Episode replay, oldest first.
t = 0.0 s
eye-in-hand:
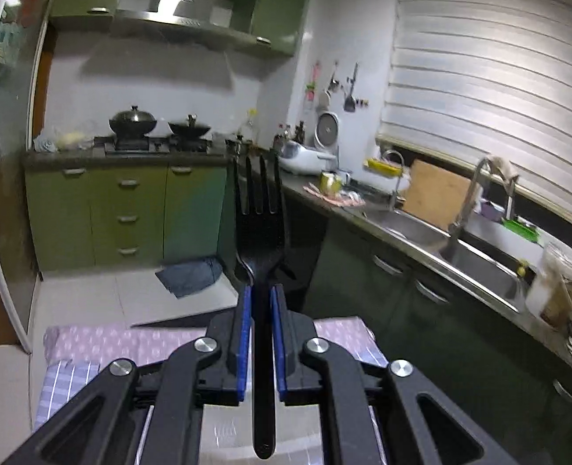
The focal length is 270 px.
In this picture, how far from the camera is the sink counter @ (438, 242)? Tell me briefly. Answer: About 38.0 in.
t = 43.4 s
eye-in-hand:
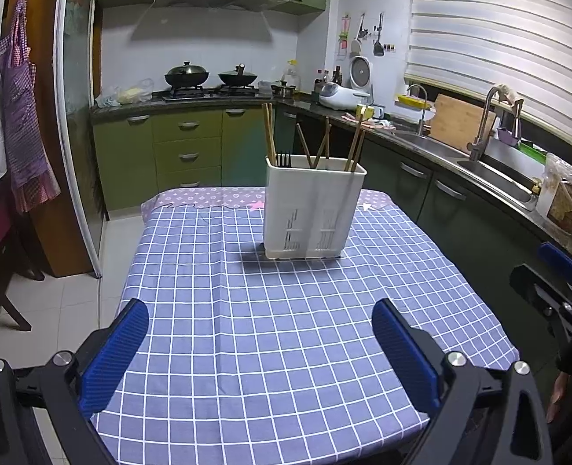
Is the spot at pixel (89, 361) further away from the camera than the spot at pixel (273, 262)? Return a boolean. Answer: false
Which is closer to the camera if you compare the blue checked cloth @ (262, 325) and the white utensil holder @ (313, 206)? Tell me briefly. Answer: I'd say the blue checked cloth.
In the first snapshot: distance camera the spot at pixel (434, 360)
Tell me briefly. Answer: The depth is 28.3 in.
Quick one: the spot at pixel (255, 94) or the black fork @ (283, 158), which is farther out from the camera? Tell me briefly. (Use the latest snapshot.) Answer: The spot at pixel (255, 94) is further away.
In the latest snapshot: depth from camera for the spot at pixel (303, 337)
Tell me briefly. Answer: It's 12.6 in away.
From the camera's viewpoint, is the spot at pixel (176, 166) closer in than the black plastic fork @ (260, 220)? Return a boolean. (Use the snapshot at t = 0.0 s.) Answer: false
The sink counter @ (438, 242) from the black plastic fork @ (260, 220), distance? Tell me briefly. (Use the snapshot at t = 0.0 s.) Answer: Around 40.8 in.
